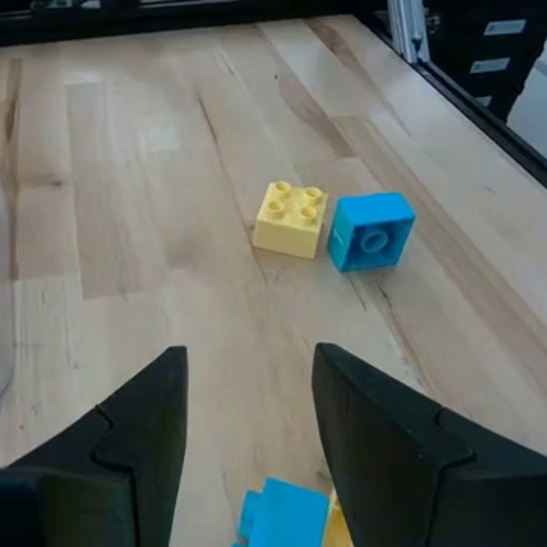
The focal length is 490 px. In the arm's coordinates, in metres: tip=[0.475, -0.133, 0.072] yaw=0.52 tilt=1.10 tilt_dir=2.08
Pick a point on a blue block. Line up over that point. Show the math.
Blue block: at (284, 514)
Spot straight below the gripper: (236, 499)
Offset right in the image: about 0.012 m
Offset up in the image: about -0.015 m
Image right, in the arm's axes = (cos(yaw), sin(yaw)) = (cos(0.52), sin(0.52)) = (0.868, 0.497)
Image up, in the arm's axes = (-sin(yaw), cos(yaw)) = (-0.497, 0.868)
Move = offset right * image right + offset up * image up = 0.012 * (0.868, 0.497) + (-0.015) * (-0.497, 0.868) = (0.018, -0.007) m
New position = tip + move = (0.475, -0.133) + (0.018, -0.007) = (0.493, -0.140) m
Distance to move = sqrt(0.018^2 + (-0.007)^2) = 0.019 m
Already lined up (within 0.02 m)? 0.019 < 0.02, so yes
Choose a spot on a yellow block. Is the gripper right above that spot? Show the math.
Yellow block: at (292, 216)
Spot straight below the gripper: (236, 499)
Offset right in the image: about 0.032 m
Offset up in the image: about 0.128 m
Image right, in the arm's axes = (cos(yaw), sin(yaw)) = (cos(0.52), sin(0.52)) = (0.868, 0.497)
Image up, in the arm's axes = (-sin(yaw), cos(yaw)) = (-0.497, 0.868)
Move = offset right * image right + offset up * image up = 0.032 * (0.868, 0.497) + 0.128 * (-0.497, 0.868) = (-0.036, 0.127) m
New position = tip + move = (0.475, -0.133) + (-0.036, 0.127) = (0.439, -0.006) m
Distance to move = sqrt((-0.036)^2 + 0.127^2) = 0.132 m
Lined up (within 0.02 m)? 0.132 >= 0.02, so no
